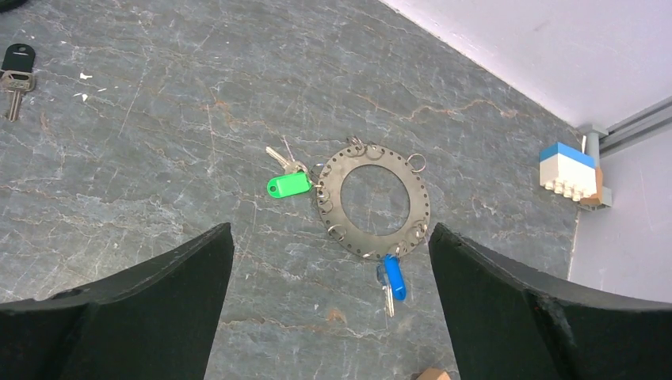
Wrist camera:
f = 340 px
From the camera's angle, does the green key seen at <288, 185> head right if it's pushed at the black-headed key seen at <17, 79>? no
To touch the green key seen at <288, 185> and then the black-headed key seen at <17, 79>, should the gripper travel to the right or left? left
